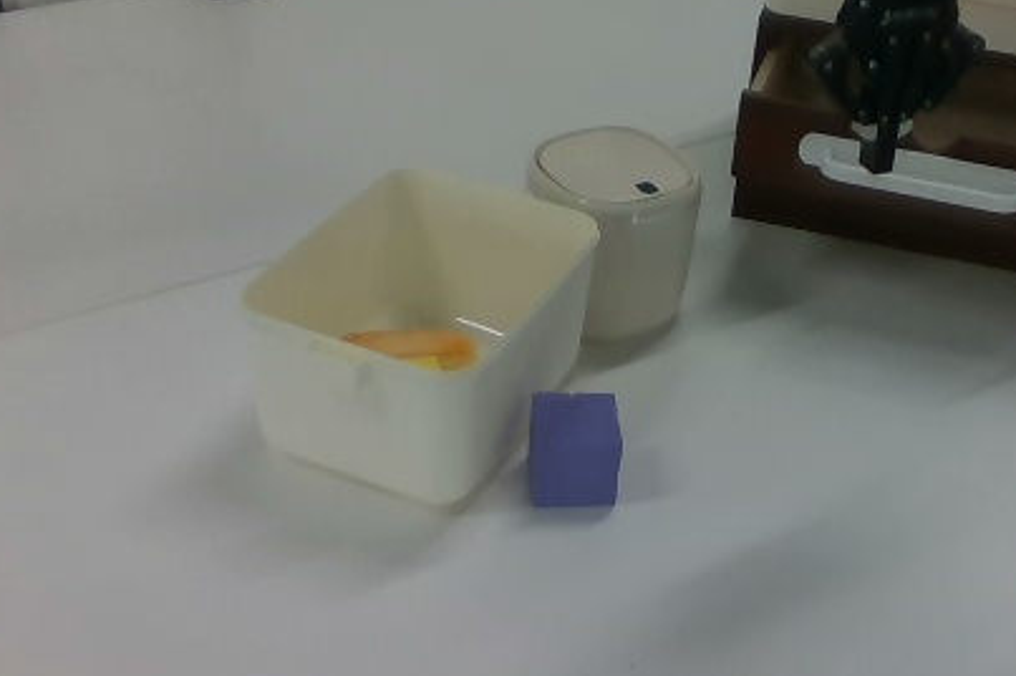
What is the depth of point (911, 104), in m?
1.00
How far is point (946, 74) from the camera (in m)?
0.99
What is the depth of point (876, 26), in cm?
95.4
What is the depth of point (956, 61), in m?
0.99
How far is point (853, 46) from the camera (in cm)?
95.9
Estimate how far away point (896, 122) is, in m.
1.01
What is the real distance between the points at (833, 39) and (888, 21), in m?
0.04
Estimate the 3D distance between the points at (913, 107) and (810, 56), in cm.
8.5
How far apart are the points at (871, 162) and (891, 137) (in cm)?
2.2
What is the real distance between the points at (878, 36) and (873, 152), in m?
0.09
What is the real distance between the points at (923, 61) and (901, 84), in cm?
2.2
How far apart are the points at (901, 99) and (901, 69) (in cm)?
2.1
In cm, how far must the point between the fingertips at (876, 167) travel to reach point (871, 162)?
1.4
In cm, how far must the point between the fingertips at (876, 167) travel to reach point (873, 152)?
1.9
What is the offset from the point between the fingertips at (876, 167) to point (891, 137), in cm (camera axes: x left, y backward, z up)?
-0.7, 2.3, 1.8
